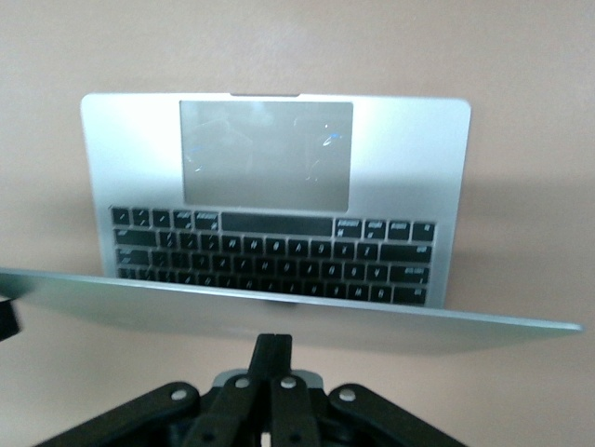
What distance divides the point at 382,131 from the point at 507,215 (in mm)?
121

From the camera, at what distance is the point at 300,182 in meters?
0.286

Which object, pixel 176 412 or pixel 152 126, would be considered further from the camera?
pixel 152 126

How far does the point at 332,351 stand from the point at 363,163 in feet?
0.569

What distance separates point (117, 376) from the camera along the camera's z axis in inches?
14.36

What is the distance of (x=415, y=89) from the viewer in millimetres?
267

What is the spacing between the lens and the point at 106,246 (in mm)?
321

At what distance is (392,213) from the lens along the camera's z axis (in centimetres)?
28.5

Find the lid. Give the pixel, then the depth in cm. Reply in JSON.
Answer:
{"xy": [280, 312], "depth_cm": 18.2}

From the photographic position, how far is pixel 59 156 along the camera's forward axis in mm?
309

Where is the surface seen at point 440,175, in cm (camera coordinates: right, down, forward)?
(10.7, -3.8, 27.3)

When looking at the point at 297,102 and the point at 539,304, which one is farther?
the point at 539,304

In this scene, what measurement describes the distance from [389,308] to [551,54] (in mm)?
231

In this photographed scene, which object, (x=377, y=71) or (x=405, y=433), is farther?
(x=377, y=71)

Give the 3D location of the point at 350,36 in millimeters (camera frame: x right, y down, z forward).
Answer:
(37, -138, 262)

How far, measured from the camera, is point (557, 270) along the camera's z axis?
0.953 feet

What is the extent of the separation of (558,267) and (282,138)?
9.69 inches

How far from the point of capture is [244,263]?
31.0 cm
